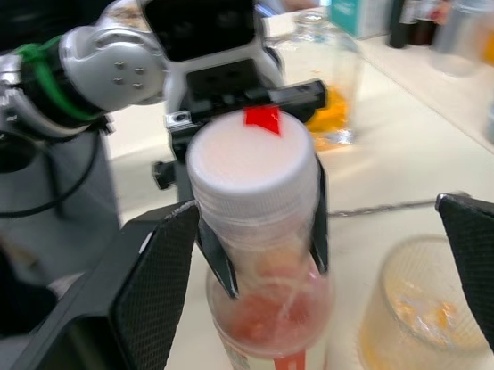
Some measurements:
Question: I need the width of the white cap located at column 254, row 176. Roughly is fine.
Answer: Side to side, the width of the white cap located at column 254, row 176 is about 37 mm.

